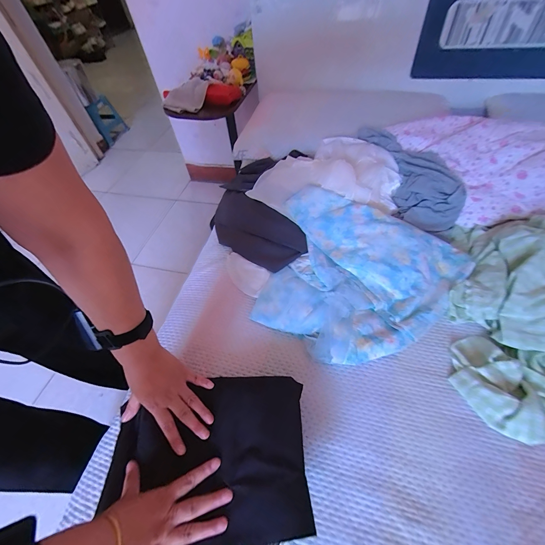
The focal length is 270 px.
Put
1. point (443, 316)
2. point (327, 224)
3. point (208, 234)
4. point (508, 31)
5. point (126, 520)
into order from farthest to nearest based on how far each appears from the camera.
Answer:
point (208, 234)
point (508, 31)
point (327, 224)
point (443, 316)
point (126, 520)

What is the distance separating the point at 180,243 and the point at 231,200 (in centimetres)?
122.6

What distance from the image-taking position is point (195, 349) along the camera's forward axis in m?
0.560

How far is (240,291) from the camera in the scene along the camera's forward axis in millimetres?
639

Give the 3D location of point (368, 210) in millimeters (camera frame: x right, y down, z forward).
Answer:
(220, -144, 617)

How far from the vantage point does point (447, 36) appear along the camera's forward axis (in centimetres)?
89.4

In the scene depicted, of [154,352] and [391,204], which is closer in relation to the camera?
[154,352]

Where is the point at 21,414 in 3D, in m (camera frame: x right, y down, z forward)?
(-0.481, 0.271, 0.512)

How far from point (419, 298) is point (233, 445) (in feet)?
1.447

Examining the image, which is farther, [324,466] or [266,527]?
[324,466]

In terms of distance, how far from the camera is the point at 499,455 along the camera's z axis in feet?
1.383

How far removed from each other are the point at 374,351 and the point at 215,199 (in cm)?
151.6

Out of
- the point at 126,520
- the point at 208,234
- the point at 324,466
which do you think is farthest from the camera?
the point at 208,234

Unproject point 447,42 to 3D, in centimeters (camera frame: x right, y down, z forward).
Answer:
(58.7, -77.3, 89.6)

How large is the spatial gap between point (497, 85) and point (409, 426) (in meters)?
1.121

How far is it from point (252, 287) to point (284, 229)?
0.174 meters

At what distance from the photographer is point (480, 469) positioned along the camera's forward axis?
41.5 cm

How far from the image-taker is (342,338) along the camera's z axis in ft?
1.736

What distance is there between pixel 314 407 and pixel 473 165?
673 mm

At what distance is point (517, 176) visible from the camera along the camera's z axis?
59.2 centimetres

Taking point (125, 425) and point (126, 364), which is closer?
point (126, 364)

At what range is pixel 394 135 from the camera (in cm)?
74.6

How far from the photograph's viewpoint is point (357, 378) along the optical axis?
506mm
